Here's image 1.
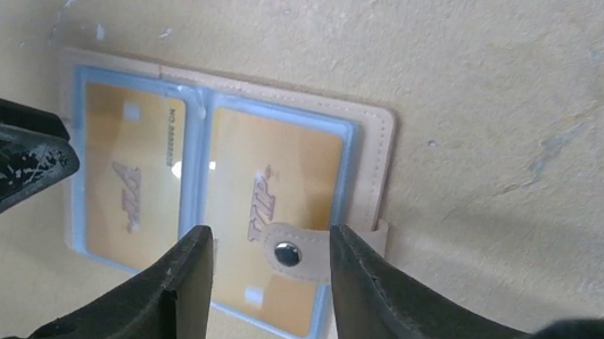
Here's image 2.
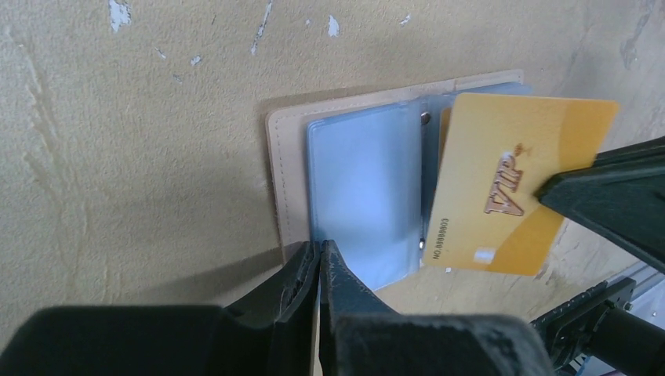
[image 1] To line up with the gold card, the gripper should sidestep left.
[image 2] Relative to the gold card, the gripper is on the left.
